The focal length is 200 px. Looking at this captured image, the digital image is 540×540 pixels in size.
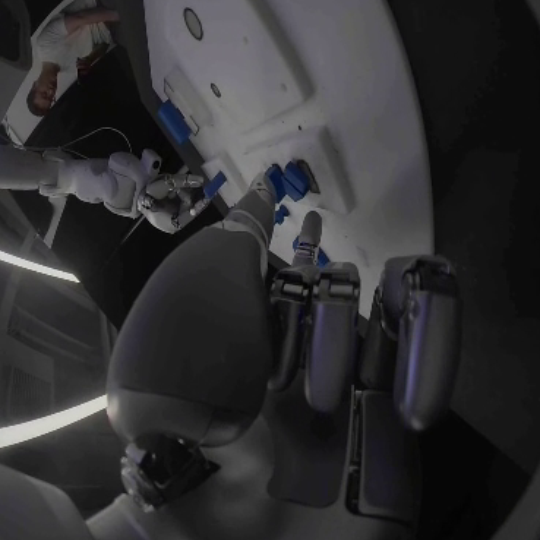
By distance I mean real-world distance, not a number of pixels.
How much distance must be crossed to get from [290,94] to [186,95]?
0.16 metres

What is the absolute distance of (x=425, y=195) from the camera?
79 mm

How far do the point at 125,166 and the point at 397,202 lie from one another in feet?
1.41

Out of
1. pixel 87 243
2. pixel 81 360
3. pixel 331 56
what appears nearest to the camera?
pixel 331 56

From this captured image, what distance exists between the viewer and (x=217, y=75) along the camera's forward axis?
0.387 ft

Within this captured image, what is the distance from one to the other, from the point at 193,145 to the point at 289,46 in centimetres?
34.2

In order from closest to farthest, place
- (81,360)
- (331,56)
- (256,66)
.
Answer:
(331,56)
(256,66)
(81,360)

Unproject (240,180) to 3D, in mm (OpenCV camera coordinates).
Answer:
(-40, -99, 259)

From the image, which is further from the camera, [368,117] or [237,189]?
[237,189]

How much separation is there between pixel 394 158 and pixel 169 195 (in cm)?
36.5

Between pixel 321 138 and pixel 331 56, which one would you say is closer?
pixel 331 56

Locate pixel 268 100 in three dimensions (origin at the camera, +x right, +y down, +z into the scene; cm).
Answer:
(0.1, -8.3, 10.4)

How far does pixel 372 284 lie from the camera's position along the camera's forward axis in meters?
0.18

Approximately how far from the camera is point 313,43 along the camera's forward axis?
65 mm

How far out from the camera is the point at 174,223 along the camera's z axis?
1.100 feet

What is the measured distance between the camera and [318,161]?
0.11 m

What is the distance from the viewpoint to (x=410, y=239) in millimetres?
105

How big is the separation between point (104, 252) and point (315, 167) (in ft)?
4.65

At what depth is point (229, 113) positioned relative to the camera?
149mm

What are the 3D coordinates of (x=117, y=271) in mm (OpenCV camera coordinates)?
(-1005, 30, 1070)

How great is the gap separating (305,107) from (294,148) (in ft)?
0.08

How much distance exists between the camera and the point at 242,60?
9.1 cm

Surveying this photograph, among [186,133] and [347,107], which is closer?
[347,107]
